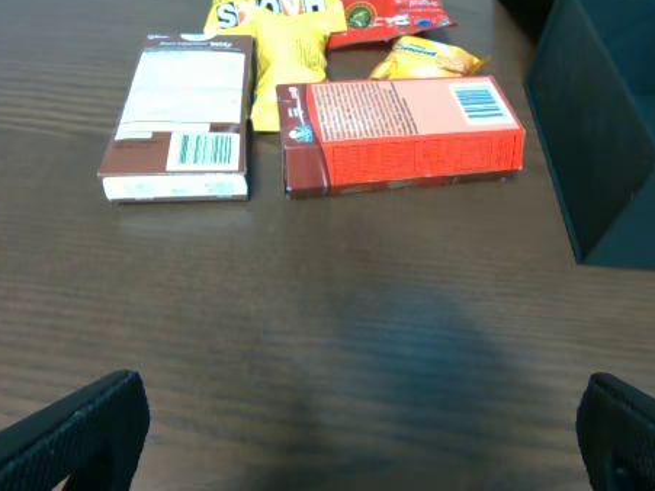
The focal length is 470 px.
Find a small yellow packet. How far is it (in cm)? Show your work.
Position in the image: (289, 39)
Opposite edges: (257, 70), (326, 70)
Span in pixels = 326 − 257 = 69 px
Actual span ≈ 4.7 cm
Depth = focal length × actual span / span in pixels = 470 × 4.7 / 69 = 32.0 cm
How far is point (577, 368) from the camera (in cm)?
22.8
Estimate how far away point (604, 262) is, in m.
0.264
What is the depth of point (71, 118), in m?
0.311
